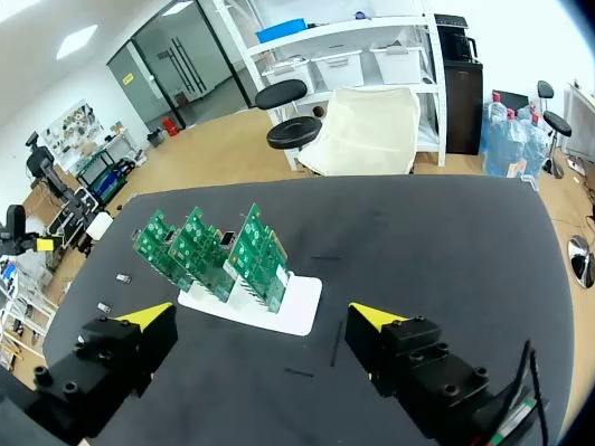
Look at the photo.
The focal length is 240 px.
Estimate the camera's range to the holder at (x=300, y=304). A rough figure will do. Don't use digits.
Eleven inches.
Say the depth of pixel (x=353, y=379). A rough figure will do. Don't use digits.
Eight inches.
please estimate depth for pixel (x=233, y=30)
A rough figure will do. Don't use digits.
Forty-two inches.
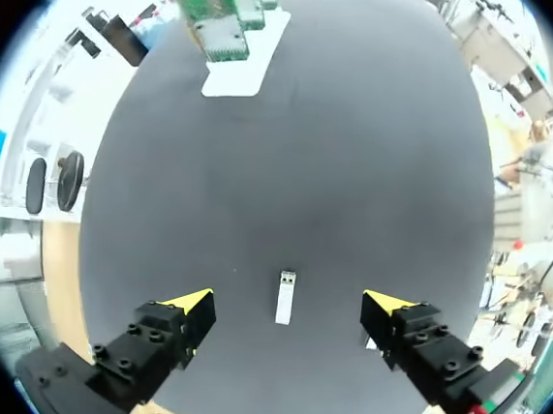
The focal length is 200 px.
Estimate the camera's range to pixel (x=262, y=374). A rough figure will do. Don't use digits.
Seven inches.
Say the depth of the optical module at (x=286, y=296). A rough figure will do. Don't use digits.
Seven inches.
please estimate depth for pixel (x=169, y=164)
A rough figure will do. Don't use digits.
Nine inches.
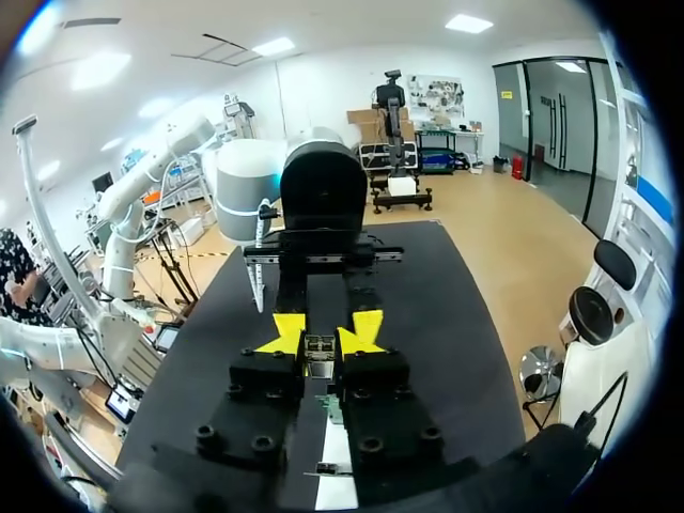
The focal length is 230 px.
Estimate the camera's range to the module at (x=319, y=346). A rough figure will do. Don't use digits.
Four inches.
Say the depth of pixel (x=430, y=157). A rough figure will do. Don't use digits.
One hundred twenty-four inches.
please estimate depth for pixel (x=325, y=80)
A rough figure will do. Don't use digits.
One hundred sixteen inches.
